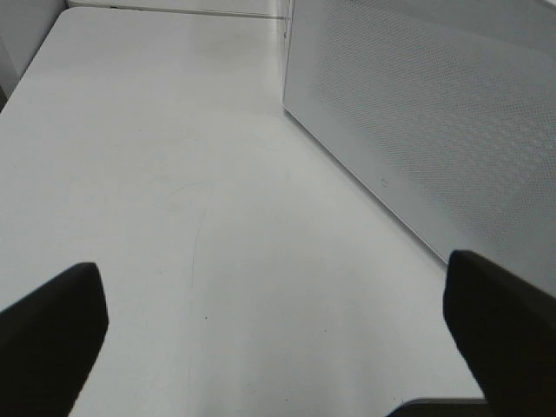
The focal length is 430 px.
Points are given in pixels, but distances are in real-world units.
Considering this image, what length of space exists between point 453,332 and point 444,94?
0.832ft

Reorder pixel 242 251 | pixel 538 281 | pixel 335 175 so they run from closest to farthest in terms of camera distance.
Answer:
pixel 538 281
pixel 242 251
pixel 335 175

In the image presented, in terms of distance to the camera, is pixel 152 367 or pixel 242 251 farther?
pixel 242 251

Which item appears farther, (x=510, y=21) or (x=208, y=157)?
(x=208, y=157)

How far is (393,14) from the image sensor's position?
0.34 meters

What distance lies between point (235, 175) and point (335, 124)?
12.4 centimetres

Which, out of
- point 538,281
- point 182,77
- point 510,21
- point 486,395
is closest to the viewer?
point 486,395

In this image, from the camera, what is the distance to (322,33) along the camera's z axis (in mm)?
431

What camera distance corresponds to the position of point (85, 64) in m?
0.60

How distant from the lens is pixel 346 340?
0.36m

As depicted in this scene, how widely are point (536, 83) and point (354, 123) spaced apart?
187 millimetres

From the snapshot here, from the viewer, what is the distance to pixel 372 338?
0.36 meters

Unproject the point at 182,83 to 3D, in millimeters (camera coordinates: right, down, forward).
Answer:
(-128, -143, 582)

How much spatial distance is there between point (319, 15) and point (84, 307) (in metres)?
0.39

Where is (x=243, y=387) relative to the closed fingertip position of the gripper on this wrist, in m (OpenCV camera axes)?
(-0.025, 0.121, 0.212)

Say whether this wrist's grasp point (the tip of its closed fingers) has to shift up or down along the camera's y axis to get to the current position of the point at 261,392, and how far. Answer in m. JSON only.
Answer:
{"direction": "down", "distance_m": 0.124}

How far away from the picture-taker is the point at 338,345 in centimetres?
35.9

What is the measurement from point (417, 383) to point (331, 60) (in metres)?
0.30

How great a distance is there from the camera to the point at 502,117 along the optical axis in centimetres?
29.8

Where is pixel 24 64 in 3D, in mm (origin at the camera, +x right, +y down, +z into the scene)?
(-344, -171, 592)

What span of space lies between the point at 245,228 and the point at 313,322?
0.12 metres

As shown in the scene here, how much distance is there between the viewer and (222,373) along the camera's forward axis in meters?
0.34

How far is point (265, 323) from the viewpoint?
367 mm

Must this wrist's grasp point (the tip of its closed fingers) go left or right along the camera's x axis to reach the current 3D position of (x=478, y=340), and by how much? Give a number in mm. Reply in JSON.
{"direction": "right", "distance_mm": 50}

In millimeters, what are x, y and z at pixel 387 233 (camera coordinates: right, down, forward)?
(113, 45, 437)

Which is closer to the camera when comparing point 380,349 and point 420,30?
point 420,30

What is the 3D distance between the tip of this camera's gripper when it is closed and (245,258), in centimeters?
29.1
